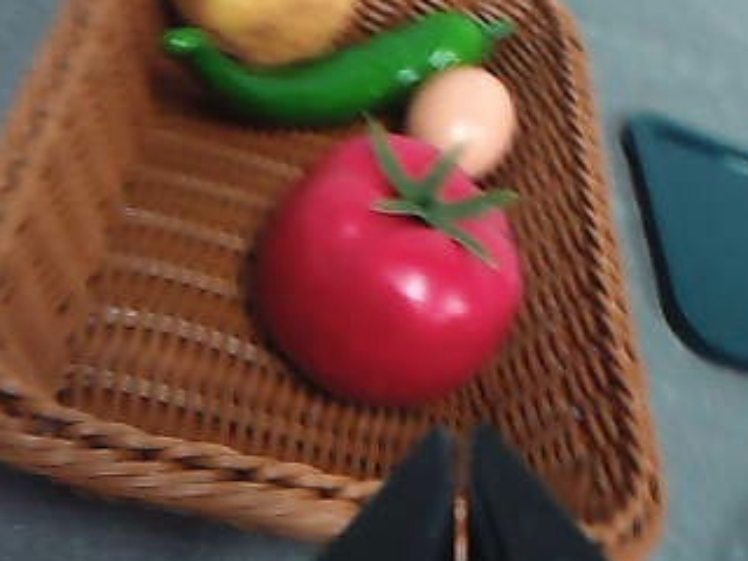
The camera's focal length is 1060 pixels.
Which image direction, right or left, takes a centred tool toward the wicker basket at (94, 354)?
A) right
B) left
B
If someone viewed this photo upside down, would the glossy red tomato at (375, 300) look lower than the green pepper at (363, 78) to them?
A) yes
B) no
B
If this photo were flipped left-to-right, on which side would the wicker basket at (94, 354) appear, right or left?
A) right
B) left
A
